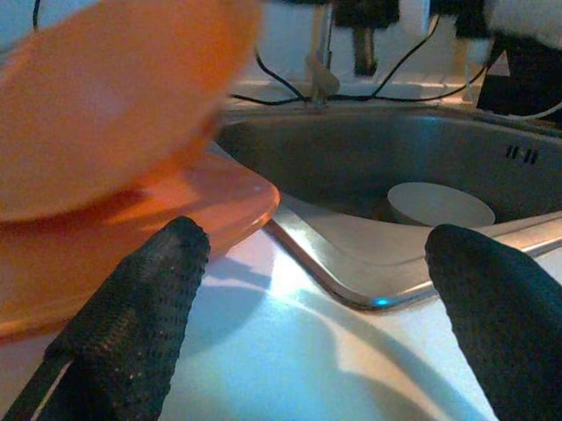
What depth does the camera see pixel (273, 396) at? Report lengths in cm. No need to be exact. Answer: 11 centimeters
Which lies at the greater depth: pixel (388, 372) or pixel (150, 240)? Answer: pixel (388, 372)
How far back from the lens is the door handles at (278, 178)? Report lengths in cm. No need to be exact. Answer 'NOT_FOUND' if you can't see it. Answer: NOT_FOUND
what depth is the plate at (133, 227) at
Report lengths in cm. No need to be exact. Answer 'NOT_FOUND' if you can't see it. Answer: 17 centimeters
